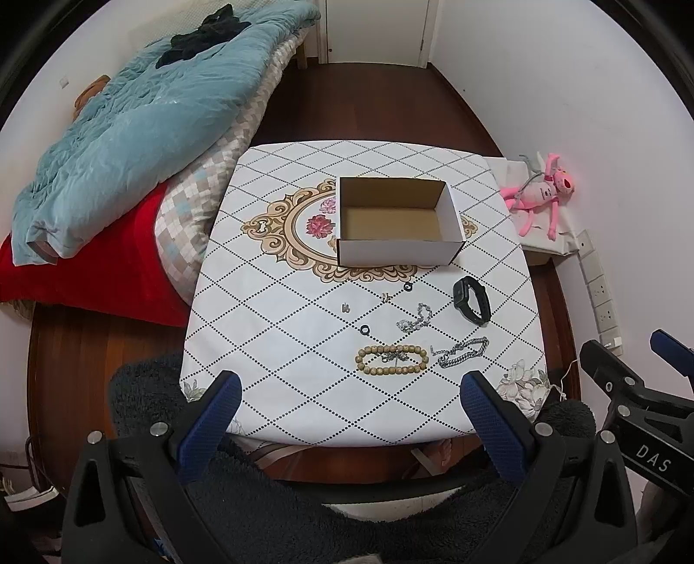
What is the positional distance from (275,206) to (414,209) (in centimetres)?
24.3

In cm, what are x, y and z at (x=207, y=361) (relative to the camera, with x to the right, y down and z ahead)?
(-20.4, 9.5, 33.8)

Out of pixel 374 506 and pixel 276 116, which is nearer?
pixel 374 506

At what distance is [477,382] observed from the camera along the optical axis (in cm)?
9.5

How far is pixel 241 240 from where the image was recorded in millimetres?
411

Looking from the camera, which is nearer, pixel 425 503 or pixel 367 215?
pixel 425 503

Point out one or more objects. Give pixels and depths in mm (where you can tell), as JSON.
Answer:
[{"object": "wooden bead bracelet", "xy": [391, 359]}, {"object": "open cardboard box", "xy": [393, 226], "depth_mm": 423}, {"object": "bench", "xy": [538, 244], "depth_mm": 714}, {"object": "black watch", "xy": [472, 300], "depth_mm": 379}]

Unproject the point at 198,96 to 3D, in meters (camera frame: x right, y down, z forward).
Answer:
(-0.335, -0.443, 0.395)

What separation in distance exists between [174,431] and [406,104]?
181.3cm

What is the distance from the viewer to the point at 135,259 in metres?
0.393

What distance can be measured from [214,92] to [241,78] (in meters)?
0.117

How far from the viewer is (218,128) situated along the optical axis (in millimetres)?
466

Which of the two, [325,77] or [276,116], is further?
[325,77]

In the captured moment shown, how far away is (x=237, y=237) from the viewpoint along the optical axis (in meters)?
0.413

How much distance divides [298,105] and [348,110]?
320 millimetres

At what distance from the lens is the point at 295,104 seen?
1296mm

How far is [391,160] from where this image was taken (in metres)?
0.489

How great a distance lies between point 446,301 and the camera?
379 millimetres
